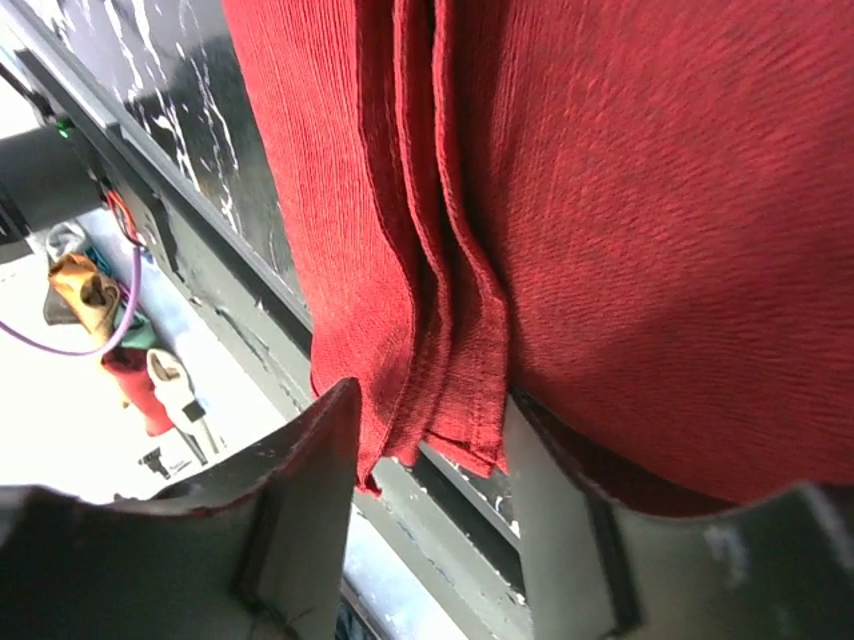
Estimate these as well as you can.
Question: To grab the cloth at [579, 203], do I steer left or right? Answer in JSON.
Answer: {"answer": "right"}

